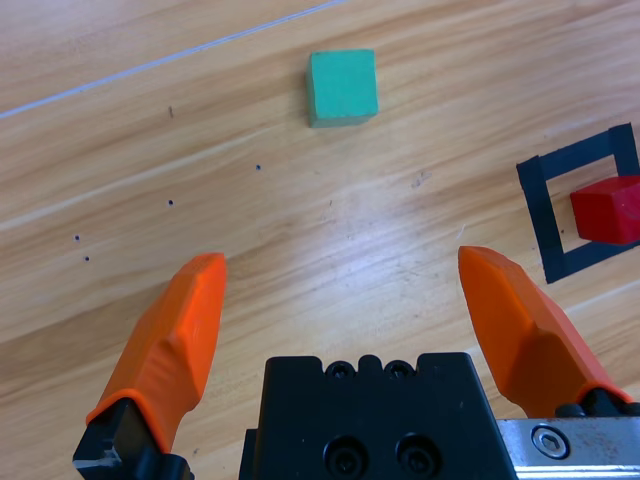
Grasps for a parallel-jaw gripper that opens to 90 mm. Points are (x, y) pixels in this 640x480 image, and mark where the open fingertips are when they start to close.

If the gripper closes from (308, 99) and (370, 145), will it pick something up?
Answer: No

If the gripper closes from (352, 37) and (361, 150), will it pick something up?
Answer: Yes

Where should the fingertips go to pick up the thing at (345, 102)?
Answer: [[292, 97], [380, 94]]

